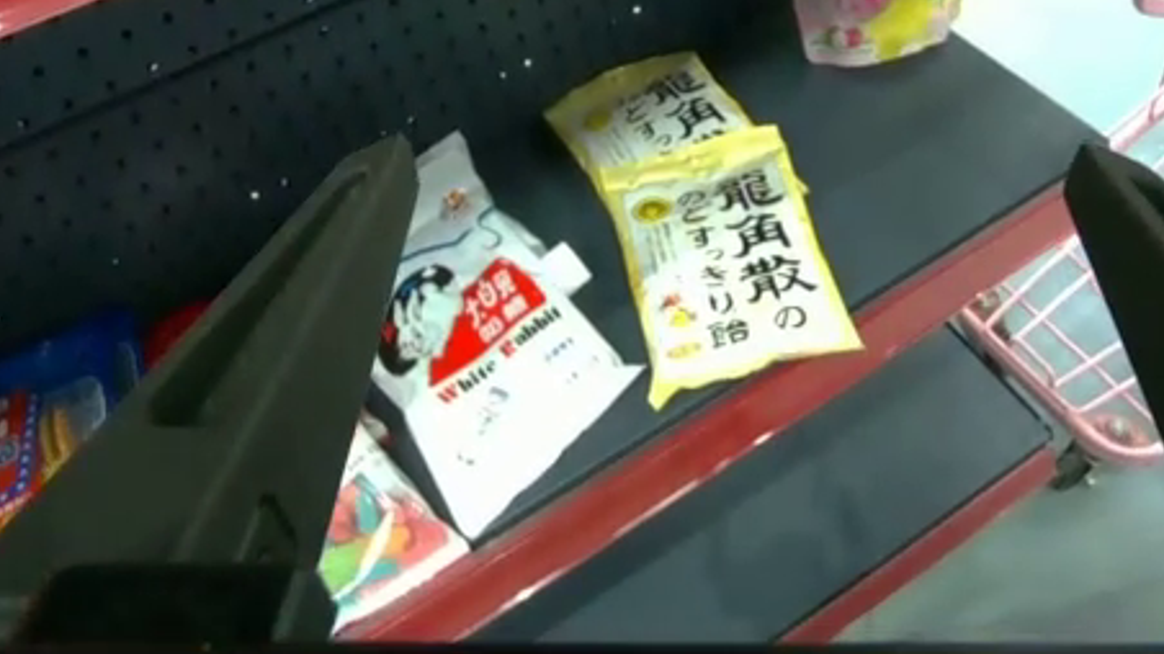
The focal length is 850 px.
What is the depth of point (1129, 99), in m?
1.279
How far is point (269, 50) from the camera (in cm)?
54.2
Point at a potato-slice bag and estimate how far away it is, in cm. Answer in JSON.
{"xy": [745, 310], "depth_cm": 52.9}
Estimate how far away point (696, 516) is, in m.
0.865
